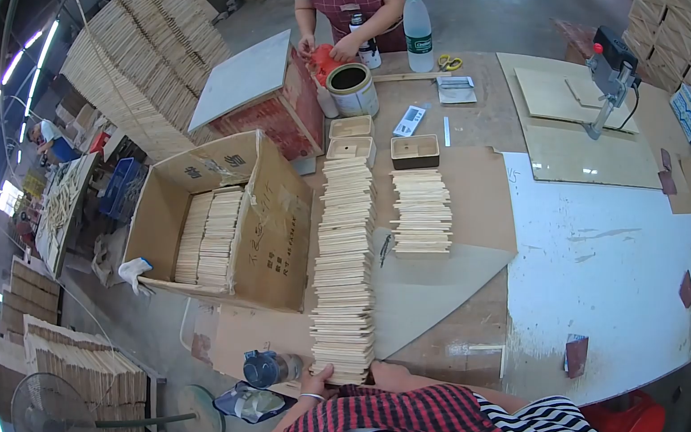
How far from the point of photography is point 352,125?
0.807 m

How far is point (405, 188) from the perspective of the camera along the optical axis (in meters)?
0.636

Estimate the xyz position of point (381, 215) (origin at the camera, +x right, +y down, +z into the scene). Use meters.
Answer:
(0.091, -0.001, 0.703)

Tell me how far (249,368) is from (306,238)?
358 mm

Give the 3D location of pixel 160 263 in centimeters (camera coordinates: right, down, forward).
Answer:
(-56.0, 14.5, 68.5)

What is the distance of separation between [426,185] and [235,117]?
0.513 meters

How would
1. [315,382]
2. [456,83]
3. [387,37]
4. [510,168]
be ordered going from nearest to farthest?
[315,382]
[510,168]
[456,83]
[387,37]

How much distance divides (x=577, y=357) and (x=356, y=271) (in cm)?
58.0

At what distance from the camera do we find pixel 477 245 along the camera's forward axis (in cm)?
59.0

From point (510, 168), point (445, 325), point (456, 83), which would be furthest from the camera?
point (456, 83)

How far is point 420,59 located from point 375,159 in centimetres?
45.0

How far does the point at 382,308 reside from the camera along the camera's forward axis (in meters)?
0.608

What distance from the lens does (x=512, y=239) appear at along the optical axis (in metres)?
0.572

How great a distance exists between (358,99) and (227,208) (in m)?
0.505

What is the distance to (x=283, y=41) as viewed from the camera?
2.098 ft

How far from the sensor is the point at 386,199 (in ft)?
2.340

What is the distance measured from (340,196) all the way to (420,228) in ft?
0.702

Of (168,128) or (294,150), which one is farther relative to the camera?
(168,128)

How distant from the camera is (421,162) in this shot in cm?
71.2

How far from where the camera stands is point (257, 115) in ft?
2.132

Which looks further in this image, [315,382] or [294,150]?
[294,150]

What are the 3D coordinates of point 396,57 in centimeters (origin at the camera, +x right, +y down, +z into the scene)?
(18.7, -60.7, 91.3)

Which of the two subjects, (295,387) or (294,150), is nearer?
(295,387)
